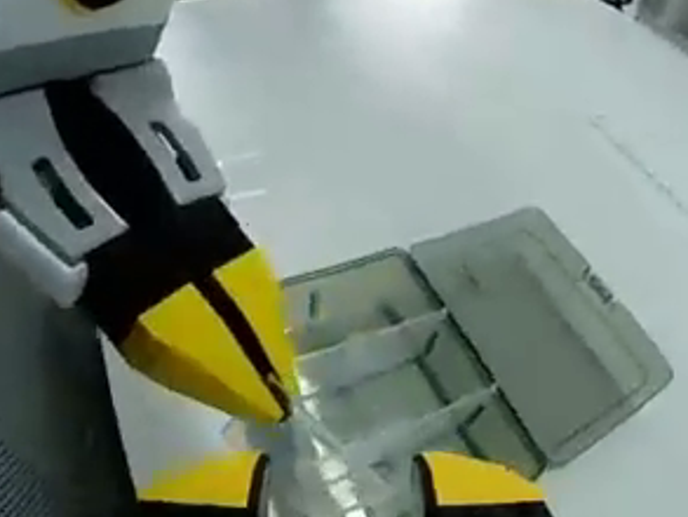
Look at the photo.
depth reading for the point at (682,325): 35.0 cm
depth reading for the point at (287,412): 13.7 cm
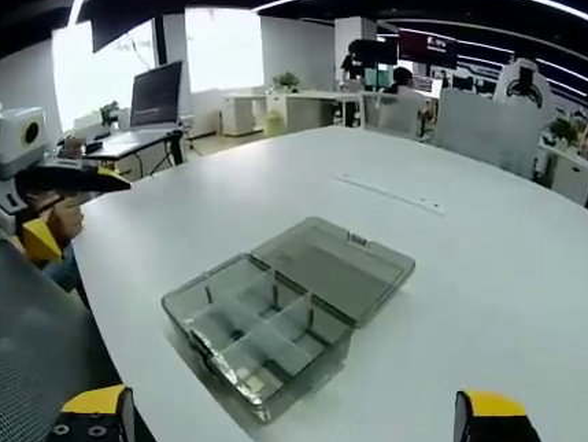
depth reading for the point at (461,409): 7.7 cm
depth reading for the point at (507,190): 68.9 cm
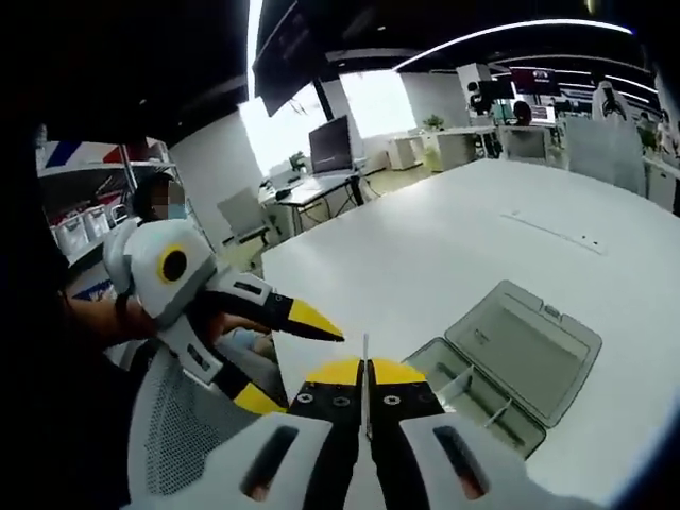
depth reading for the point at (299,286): 47.7 cm
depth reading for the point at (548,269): 27.8 cm
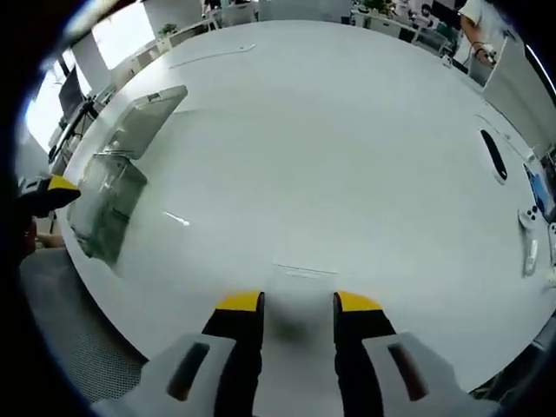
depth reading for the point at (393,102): 20.4 cm
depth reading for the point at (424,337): 9.7 cm
